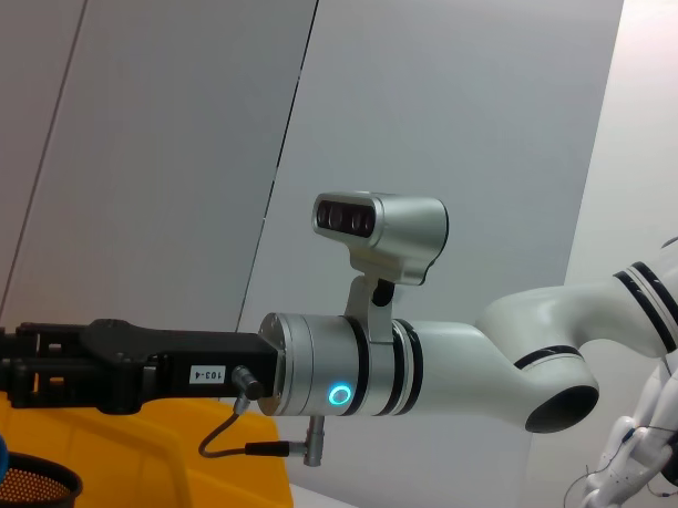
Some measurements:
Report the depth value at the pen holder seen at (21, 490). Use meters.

About 0.372 m

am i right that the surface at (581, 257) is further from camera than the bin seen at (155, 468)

Yes

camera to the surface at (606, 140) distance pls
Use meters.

About 2.190 m

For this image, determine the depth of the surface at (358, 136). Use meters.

About 0.907 m

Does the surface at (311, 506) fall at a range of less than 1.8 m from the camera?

Yes

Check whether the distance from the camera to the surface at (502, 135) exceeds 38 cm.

Yes

